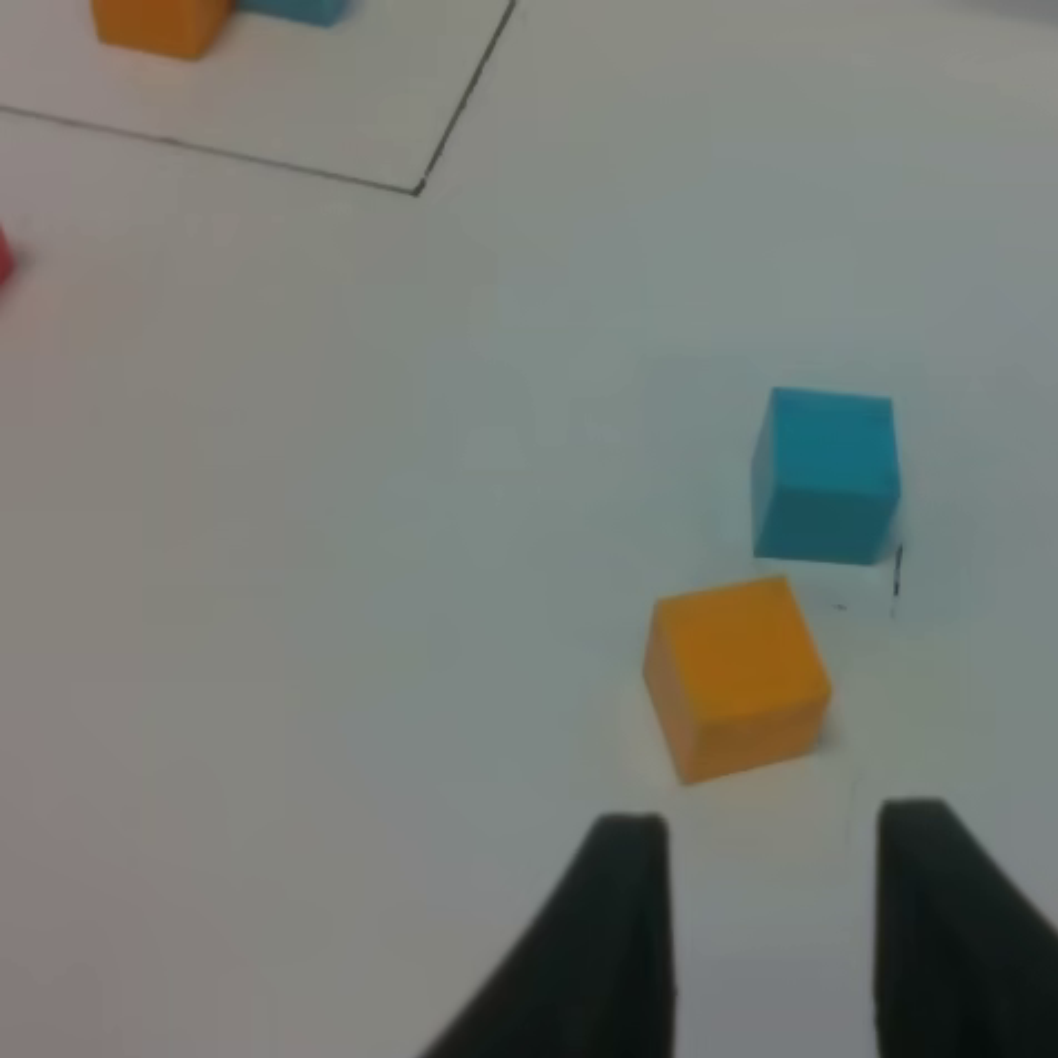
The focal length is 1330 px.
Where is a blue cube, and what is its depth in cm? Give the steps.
Pixel: (823, 472)
Opposite edges: (820, 560), (833, 392)
Size in pixels = √((833 − 820)² + (560 − 392)²) = 169 px
Real size ≈ 5.5 cm
Distance from the camera = focal length × real size ÷ size in pixels = 1330 × 5.5 ÷ 169 = 43.3 cm
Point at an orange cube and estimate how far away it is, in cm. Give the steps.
Pixel: (739, 679)
Opposite edges: (713, 589), (760, 766)
Size in pixels = √((760 − 713)² + (766 − 589)²) = 183 px
Real size ≈ 5.3 cm
Distance from the camera = focal length × real size ÷ size in pixels = 1330 × 5.3 ÷ 183 = 38.5 cm
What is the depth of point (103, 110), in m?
0.548
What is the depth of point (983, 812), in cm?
39.5
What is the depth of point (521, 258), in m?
0.519
